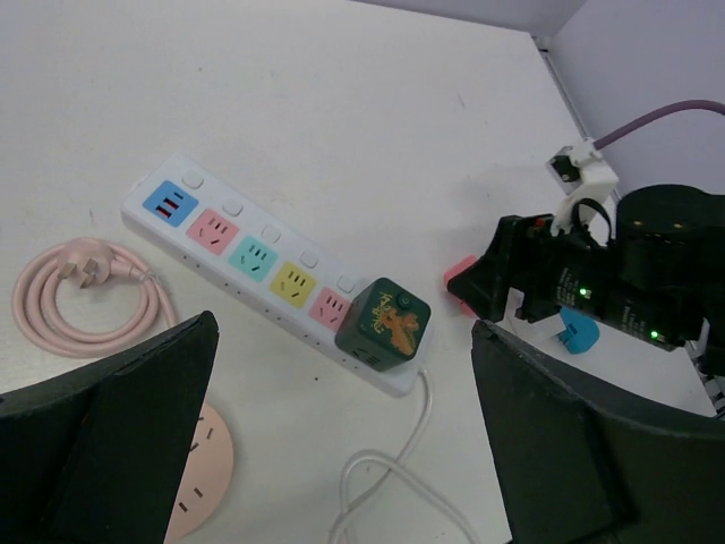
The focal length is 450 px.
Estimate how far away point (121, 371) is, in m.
0.10
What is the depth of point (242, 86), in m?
0.49
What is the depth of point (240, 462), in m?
0.36
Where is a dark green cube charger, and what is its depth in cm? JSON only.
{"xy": [381, 331], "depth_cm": 35.2}
